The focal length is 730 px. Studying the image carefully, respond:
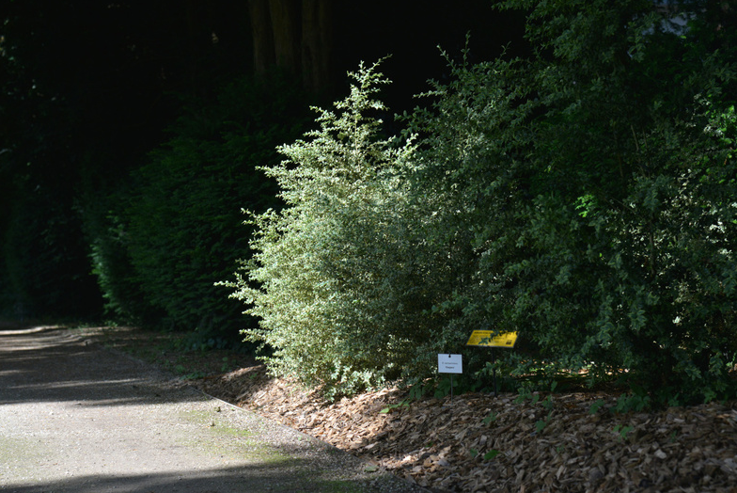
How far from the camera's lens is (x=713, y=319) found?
5706mm

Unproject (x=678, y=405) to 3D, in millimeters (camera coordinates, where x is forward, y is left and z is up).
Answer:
(5108, -2175, -1119)

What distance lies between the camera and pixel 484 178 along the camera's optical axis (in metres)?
6.52

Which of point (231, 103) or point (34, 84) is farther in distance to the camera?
point (34, 84)

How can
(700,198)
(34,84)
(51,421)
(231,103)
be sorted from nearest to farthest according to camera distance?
1. (700,198)
2. (51,421)
3. (231,103)
4. (34,84)

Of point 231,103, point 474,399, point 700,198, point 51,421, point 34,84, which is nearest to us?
point 700,198

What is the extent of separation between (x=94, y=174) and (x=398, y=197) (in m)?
14.4

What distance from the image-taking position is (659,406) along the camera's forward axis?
17.3ft

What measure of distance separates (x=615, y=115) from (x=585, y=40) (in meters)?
0.60

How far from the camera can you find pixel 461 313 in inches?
284

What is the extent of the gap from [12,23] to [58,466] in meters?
14.4

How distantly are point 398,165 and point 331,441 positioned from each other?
2.81m

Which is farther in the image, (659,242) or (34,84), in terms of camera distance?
(34,84)

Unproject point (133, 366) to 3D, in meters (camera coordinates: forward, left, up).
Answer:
(12.44, 3.93, -2.01)

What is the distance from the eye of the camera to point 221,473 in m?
5.75

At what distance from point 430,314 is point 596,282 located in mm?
1986

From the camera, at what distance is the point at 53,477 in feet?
18.9

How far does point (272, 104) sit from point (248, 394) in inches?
195

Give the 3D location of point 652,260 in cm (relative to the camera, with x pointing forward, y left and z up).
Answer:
(531, -208, -10)

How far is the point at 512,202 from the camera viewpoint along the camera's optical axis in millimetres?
6534

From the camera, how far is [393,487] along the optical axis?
17.2 ft

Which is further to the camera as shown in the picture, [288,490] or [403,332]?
[403,332]

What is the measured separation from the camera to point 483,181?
6508 millimetres
